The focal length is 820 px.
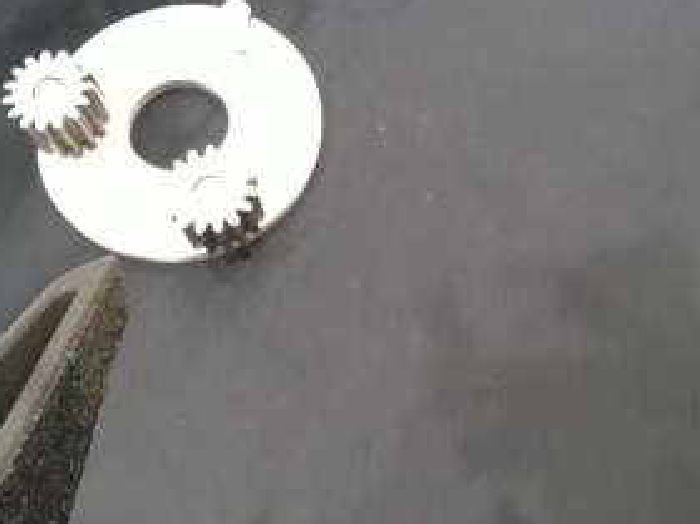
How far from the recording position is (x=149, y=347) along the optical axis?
0.370 metres

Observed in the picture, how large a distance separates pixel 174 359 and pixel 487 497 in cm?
15.1

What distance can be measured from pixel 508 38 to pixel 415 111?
6.4 cm

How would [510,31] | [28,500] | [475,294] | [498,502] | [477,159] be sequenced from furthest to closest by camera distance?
[510,31]
[477,159]
[475,294]
[498,502]
[28,500]

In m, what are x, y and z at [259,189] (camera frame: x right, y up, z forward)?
(-0.040, 0.032, 0.369)

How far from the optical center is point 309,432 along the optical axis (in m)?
0.352

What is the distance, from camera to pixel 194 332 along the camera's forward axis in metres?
0.371

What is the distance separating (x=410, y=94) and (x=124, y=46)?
0.484ft

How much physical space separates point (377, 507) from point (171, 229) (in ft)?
0.524

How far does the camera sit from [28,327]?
107 millimetres

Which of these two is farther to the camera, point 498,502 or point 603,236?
point 603,236

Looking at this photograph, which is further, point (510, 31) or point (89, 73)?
point (510, 31)

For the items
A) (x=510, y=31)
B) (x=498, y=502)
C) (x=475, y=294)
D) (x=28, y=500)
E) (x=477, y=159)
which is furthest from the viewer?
(x=510, y=31)

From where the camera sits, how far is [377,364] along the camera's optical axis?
0.362 metres

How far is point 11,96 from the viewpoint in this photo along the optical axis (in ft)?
1.268

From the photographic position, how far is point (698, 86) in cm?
40.8

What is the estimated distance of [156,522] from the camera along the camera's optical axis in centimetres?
34.1

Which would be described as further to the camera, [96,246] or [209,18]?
[209,18]

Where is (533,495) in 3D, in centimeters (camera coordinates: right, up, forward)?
(7.8, -9.9, 33.8)

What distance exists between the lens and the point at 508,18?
427mm

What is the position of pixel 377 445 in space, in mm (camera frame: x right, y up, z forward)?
(12, -80, 349)

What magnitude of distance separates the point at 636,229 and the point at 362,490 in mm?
175
